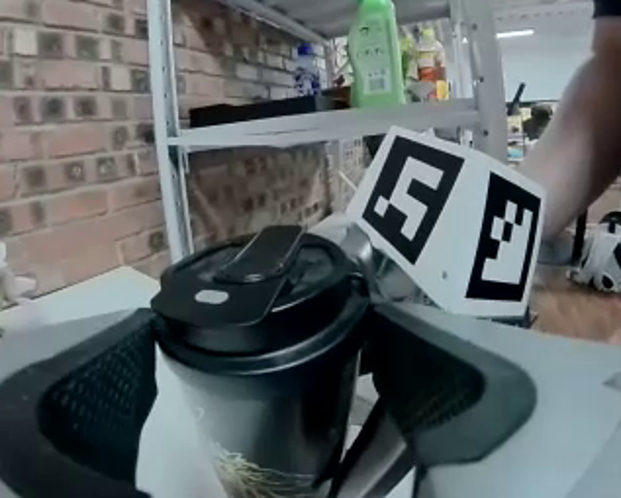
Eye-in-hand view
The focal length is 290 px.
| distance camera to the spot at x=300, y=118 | 43.0 cm |
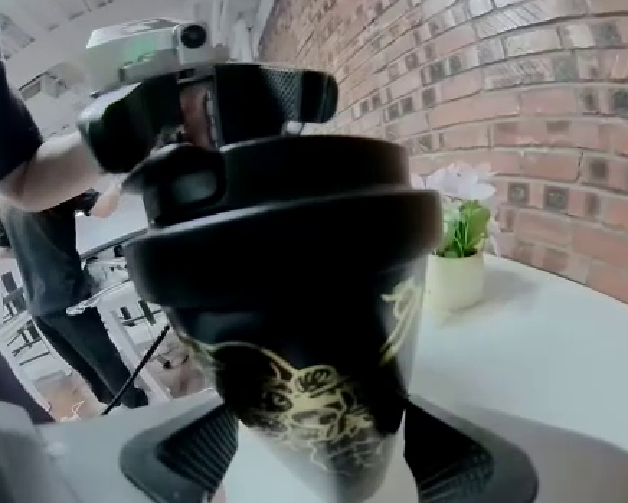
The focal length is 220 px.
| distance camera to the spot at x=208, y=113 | 14.6 cm |
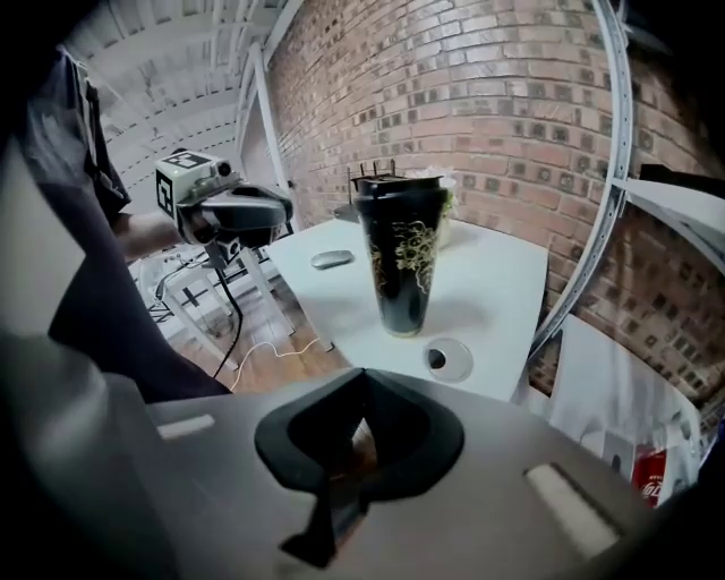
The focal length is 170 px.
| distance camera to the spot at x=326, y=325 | 28.1 cm |
